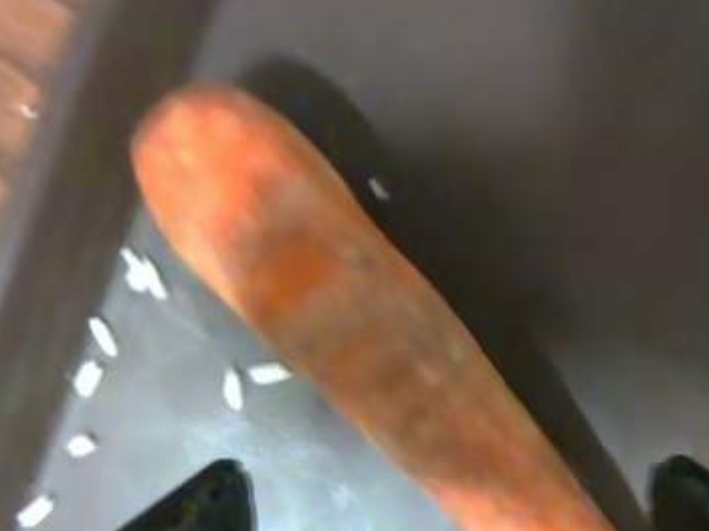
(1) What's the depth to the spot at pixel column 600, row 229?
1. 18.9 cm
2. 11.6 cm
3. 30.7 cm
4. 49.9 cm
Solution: 2. 11.6 cm
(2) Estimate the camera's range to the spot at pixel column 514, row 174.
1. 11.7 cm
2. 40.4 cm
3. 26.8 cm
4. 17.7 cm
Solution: 1. 11.7 cm
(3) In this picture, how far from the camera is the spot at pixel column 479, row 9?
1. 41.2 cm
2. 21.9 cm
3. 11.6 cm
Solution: 3. 11.6 cm
